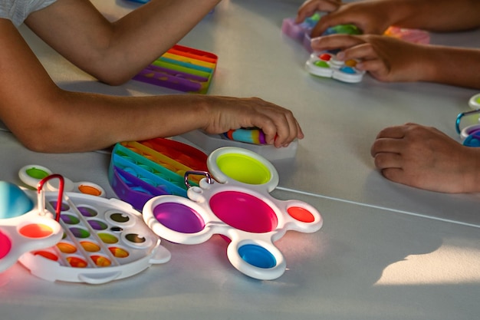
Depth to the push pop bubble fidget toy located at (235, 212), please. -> 877 mm.
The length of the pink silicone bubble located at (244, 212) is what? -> 57 mm.
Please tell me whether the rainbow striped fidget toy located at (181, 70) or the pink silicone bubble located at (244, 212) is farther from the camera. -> The rainbow striped fidget toy.
